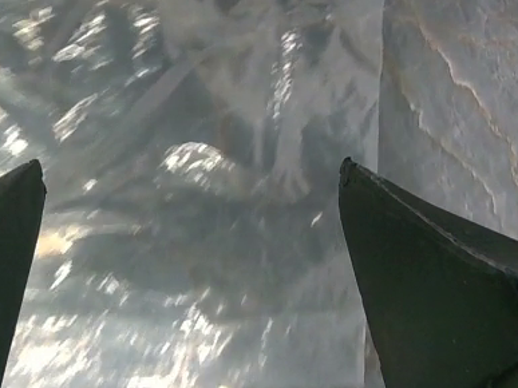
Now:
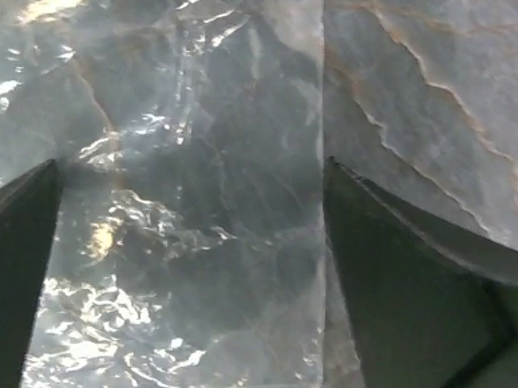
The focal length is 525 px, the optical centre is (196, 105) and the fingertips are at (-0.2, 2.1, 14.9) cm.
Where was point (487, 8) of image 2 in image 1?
[498, 27]
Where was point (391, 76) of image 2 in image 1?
[428, 75]
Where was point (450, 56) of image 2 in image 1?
[470, 62]
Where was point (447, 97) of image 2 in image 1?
[467, 92]
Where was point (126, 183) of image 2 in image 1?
[229, 152]
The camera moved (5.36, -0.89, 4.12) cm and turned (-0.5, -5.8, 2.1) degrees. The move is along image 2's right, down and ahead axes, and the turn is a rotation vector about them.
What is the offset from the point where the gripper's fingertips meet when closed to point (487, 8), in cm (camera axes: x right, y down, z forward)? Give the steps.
Match in image 1: (498, 27)
Lens distortion: small
With the camera's turn undone = (498, 27) rotated by (0.5, 5.8, -2.1) degrees = (570, 4)
Disparity in x = 570 - 487 = 83 px
Pixels from centre = 570 - 196 = 374 px
Depth = (focal length * move right - pixels from centre * move ahead) / disparity = (525 * 5.36 - 374 * 4.12) / 83 = (2814 - 1540.88) / 83 = 1273.12 / 83 = 15.3 cm
Right of the camera = (x - centre x) * depth / focal length = (487 - 196) * 15.3 / 525 = 8.5 cm
Down from the camera = (y - centre y) * depth / focal length = (8 - 105) * 15.3 / 525 = -2.8 cm
Offset = (right, down, depth) - fingertips = (8.5, -2.8, 15.3) - (-0.2, 2.1, 14.9) = (8.7, -4.9, 0.4) cm
Would closing now pinch that exact spot? no
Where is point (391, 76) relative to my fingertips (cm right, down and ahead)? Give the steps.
Match in image 1: (428, 75)
Lens distortion: small
With the camera's turn undone = (428, 75) rotated by (0.5, 5.8, -2.1) degrees = (493, 59)
Disparity in x = 493 - 391 = 102 px
Pixels from centre = 493 - 196 = 297 px
Depth = (focal length * move right - pixels from centre * move ahead) / disparity = (525 * 5.36 - 297 * 4.12) / 102 = (2814 - 1223.64) / 102 = 1590.36 / 102 = 15.6 cm
Right of the camera = (x - centre x) * depth / focal length = (391 - 196) * 15.6 / 525 = 5.8 cm
Down from the camera = (y - centre y) * depth / focal length = (76 - 105) * 15.6 / 525 = -0.9 cm
Offset = (right, down, depth) - fingertips = (5.8, -0.9, 15.6) - (-0.2, 2.1, 14.9) = (6.0, -3.0, 0.7) cm
Would closing now pinch that exact spot? no
